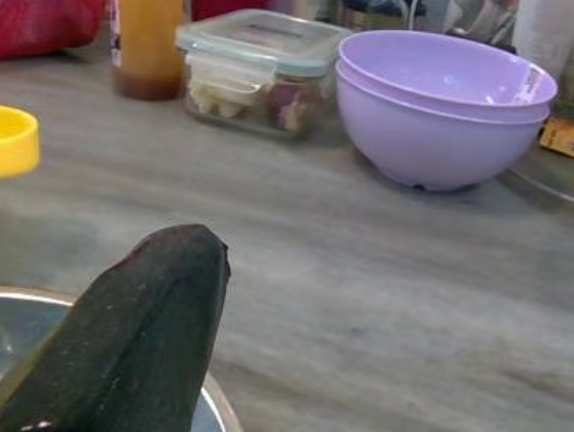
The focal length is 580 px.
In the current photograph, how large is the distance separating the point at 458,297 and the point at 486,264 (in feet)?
0.141

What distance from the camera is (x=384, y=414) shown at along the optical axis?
0.210m

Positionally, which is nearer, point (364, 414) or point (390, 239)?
point (364, 414)

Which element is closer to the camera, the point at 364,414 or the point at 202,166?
the point at 364,414

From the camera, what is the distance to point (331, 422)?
204 mm

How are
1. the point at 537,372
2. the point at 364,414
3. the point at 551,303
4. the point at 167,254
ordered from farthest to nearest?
the point at 551,303
the point at 537,372
the point at 364,414
the point at 167,254

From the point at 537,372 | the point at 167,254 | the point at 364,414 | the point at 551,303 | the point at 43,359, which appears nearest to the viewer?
the point at 43,359

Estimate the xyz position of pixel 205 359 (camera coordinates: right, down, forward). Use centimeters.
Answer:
(-1.2, 2.2, 9.2)

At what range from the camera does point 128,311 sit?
0.070 m

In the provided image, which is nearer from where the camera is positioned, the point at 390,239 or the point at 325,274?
the point at 325,274

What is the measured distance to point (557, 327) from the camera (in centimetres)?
26.8

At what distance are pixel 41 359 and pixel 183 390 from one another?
0.89 inches

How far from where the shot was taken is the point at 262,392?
21.3cm

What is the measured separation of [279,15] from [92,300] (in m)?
0.470

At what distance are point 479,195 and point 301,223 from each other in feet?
0.453

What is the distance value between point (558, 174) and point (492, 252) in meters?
0.154

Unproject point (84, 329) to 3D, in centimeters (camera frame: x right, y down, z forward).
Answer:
(-2.2, 1.3, 6.8)

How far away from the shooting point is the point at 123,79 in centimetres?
46.0

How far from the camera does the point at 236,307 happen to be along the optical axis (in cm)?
25.4

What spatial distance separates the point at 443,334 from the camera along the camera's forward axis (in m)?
0.254

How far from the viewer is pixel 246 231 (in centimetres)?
31.3

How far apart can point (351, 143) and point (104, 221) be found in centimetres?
20.3

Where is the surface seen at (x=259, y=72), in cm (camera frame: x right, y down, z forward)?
(-1.8, -9.6, 39.9)
